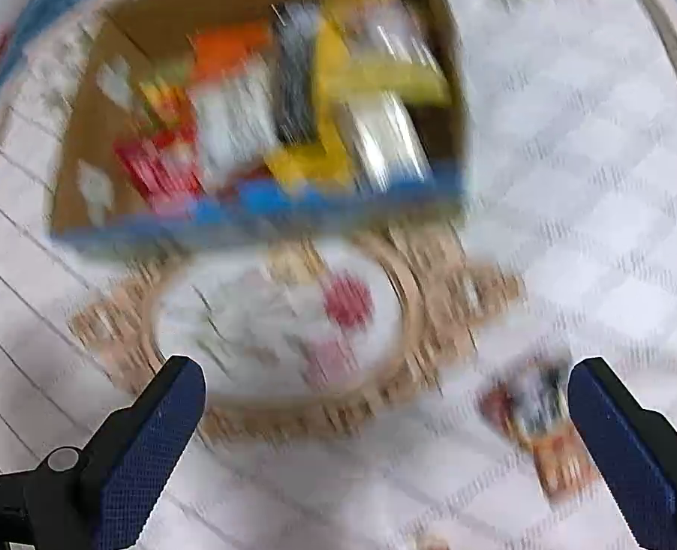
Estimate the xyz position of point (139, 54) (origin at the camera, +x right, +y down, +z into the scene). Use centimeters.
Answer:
(-22.9, -23.7, 44.1)

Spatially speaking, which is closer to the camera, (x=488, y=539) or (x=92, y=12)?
(x=488, y=539)

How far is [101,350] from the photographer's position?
38.8 cm

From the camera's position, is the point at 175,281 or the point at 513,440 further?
the point at 175,281

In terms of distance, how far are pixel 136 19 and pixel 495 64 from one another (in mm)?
360

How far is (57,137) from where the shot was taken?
17.90 inches

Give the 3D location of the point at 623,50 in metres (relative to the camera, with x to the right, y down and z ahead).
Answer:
(0.240, -0.188, 0.306)

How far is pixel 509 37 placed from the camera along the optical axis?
1.126 ft

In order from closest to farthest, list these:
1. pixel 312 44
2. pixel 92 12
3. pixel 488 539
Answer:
pixel 488 539 < pixel 312 44 < pixel 92 12

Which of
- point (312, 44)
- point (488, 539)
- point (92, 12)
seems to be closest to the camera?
point (488, 539)

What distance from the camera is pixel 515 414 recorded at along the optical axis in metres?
0.303

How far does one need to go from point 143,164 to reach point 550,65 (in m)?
0.378

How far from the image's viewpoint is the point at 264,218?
0.316m

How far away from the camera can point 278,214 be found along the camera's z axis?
0.305 metres

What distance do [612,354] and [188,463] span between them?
13.49 inches

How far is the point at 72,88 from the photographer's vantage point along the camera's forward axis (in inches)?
18.39

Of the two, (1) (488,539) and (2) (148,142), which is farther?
(2) (148,142)

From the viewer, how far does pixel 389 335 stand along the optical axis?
1.147 ft

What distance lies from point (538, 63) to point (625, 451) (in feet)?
1.140

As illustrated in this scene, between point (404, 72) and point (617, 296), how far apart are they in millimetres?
221

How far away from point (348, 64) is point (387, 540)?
13.93 inches

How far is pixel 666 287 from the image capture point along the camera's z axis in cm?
27.5

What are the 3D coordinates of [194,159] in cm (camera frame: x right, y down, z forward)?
(-13.5, -10.4, 40.7)
